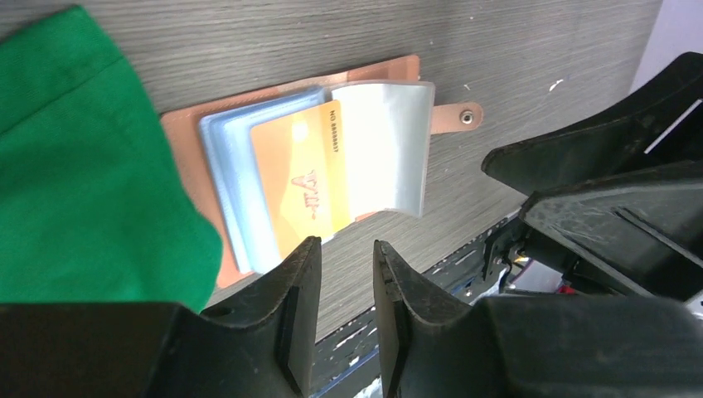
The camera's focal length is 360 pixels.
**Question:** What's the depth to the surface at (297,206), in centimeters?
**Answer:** 20.9 cm.

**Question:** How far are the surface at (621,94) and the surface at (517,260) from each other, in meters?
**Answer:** 0.313 m.

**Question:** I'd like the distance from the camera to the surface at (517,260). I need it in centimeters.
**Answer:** 50.0 cm.

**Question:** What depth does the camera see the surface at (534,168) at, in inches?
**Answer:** 7.5 in.

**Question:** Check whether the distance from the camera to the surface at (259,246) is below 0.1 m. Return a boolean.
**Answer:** False

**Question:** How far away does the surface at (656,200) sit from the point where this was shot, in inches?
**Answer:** 5.5 in.

